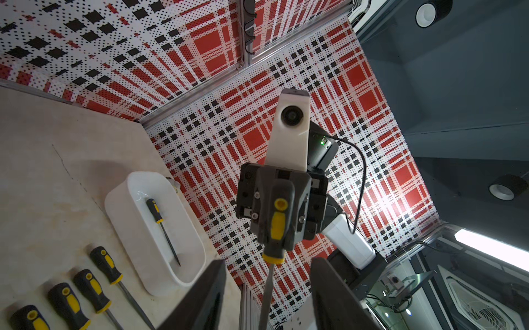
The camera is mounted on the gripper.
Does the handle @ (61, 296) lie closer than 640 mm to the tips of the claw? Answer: Yep.
